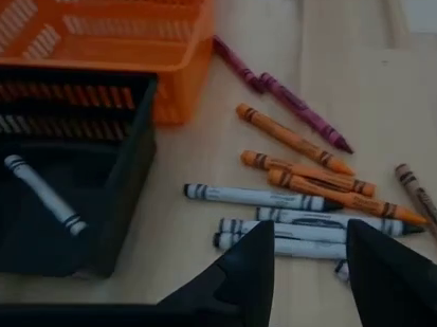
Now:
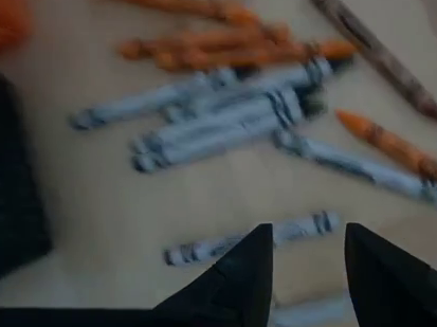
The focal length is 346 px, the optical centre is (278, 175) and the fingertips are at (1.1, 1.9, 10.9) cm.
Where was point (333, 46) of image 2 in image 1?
[407, 214]
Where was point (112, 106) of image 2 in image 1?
[221, 190]
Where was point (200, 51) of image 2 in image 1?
[302, 179]
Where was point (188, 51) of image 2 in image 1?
[294, 176]
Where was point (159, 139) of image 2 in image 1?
[244, 227]
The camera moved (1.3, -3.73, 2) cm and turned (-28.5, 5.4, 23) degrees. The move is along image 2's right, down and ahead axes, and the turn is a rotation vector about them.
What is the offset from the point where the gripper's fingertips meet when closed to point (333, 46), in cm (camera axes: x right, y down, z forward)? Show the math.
Same point in image 1: (407, 214)
Lens distortion: small
Corrected for the turn = (407, 214) rotated by (28.5, -5.4, -23) degrees = (352, -13)
Parallax in y = -13 - 46 = -59 px
Pixels from centre = -13 - 175 = -188 px
Depth = (focal length * move down - pixels from centre * move ahead) / parallax = (346 * (-3.73) - (-188) * 2) / (-59) = (-1290.58 - (-376)) / (-59) = -914.58 / (-59) = 15.5 cm
Right of the camera = (x - centre x) * depth / focal length = (333 - 278) * 15.5 / 346 = 2.5 cm
Down from the camera = (y - centre y) * depth / focal length = (46 - 175) * 15.5 / 346 = -5.8 cm
Offset = (right, down, depth) - fingertips = (2.5, -5.8, 15.5) - (1.1, 1.9, 10.9) = (1.4, -7.7, 4.6) cm
Between the fingers? no
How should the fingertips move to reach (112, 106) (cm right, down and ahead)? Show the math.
Same point in image 1: (221, 190)
Lens distortion: small
Corrected for the turn = (221, 190) rotated by (28.5, -5.4, -23) degrees = (155, 42)
Parallax in y = 42 - 106 = -64 px
Pixels from centre = 42 - 175 = -133 px
Depth = (focal length * move down - pixels from centre * move ahead) / parallax = (346 * (-3.73) - (-133) * 2) / (-64) = (-1290.58 - (-266)) / (-64) = -1024.58 / (-64) = 16.0 cm
Right of the camera = (x - centre x) * depth / focal length = (112 - 278) * 16.0 / 346 = -7.7 cm
Down from the camera = (y - centre y) * depth / focal length = (106 - 175) * 16.0 / 346 = -3.2 cm
Offset = (right, down, depth) - fingertips = (-7.7, -3.2, 16.0) - (1.1, 1.9, 10.9) = (-8.8, -5.1, 5.1) cm
Between the fingers? no
